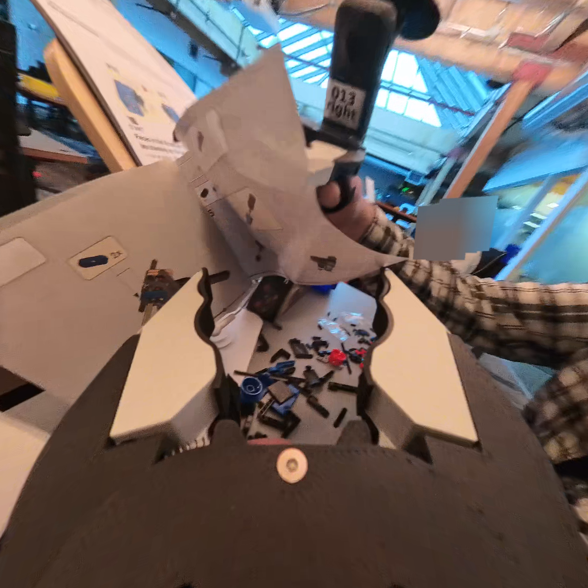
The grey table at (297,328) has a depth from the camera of 565 millimetres.
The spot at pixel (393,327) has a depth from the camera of 90 millimetres.
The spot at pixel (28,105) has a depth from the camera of 2836 millimetres.
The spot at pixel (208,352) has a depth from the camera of 79 millimetres.
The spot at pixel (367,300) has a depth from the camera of 890 millimetres.
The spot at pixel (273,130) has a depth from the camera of 121 millimetres.
